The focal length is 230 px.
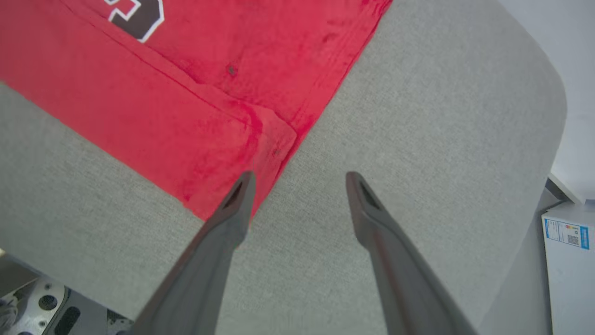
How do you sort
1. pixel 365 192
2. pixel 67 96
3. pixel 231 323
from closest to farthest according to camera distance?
pixel 365 192 → pixel 67 96 → pixel 231 323

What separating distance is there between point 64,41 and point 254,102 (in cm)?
14.3

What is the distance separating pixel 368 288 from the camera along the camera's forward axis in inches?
8.42

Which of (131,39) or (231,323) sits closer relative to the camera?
(131,39)

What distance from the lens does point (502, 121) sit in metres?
0.25

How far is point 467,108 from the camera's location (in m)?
0.23

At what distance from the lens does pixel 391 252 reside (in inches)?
2.74

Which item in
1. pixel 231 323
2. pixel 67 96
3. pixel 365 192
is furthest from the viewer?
pixel 231 323

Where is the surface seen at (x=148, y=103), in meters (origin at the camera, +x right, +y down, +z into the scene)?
(-0.109, -0.045, 0.168)

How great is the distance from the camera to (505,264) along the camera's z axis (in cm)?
26.1

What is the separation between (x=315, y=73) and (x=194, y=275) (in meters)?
0.17

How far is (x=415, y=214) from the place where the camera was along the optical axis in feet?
0.72

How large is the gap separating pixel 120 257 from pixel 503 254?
0.40 metres

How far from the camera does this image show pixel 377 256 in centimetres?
7.4

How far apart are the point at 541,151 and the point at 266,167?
0.34 meters

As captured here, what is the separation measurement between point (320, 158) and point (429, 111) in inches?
4.75

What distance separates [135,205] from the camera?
0.573ft

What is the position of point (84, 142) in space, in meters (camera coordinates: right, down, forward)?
(-0.158, -0.017, 0.166)

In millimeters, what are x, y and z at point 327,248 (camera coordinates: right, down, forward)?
(28, 74, 203)

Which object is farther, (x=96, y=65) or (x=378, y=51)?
(x=378, y=51)

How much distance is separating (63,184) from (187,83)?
0.12 m

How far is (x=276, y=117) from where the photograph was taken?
18.1 cm
